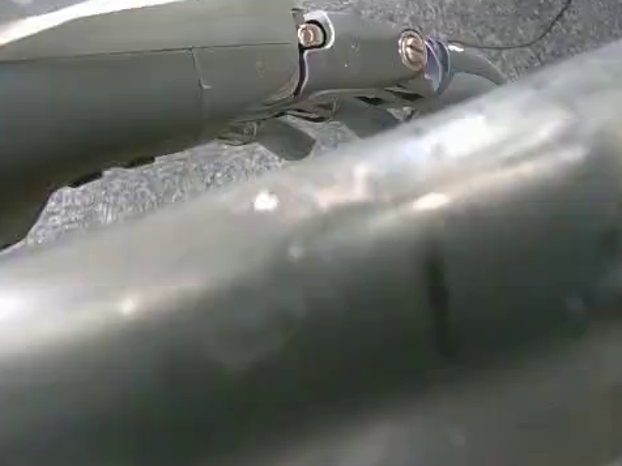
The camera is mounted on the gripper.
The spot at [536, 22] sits 87.7 centimetres from the camera.
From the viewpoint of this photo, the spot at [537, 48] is 84.8 centimetres away.
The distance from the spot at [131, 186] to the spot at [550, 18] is 71.3 centimetres.
